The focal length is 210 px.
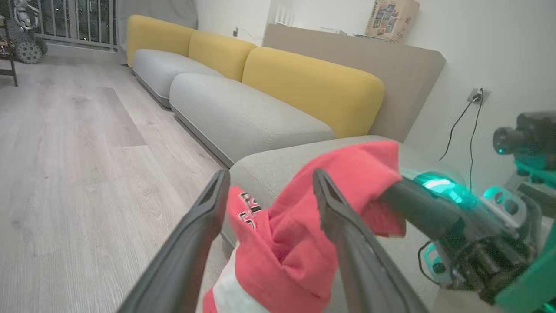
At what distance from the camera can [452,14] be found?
46.89 inches

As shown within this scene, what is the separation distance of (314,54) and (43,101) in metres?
1.917

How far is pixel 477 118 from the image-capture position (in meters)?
1.141

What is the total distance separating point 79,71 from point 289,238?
2899 millimetres

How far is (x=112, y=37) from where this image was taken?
2.794 metres

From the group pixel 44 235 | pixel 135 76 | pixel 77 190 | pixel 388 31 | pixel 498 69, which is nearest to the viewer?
pixel 44 235

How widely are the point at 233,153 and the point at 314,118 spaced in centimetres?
52.5

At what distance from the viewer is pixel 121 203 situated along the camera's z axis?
2.557 ft

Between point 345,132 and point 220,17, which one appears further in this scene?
point 220,17

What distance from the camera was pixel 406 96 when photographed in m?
1.228

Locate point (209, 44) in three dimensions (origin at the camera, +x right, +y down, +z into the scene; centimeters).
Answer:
(-69.6, -109.5, 220.5)

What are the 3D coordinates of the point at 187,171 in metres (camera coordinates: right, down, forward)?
(-0.441, 0.112, 1.058)

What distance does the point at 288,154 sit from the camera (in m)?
0.658

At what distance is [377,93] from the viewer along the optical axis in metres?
1.218

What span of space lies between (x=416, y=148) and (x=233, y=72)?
1.585 meters

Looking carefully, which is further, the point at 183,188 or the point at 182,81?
the point at 182,81

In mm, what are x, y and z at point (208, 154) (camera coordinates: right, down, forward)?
(-401, 28, 1253)

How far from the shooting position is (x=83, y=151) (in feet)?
3.238

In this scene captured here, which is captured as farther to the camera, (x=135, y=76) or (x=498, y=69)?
(x=135, y=76)

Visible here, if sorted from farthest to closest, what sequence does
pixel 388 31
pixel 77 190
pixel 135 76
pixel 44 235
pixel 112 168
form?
pixel 135 76
pixel 388 31
pixel 112 168
pixel 77 190
pixel 44 235

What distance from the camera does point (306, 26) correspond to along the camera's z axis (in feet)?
6.799

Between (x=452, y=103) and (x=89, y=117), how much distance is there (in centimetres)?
221.6

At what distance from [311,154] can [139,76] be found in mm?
2182
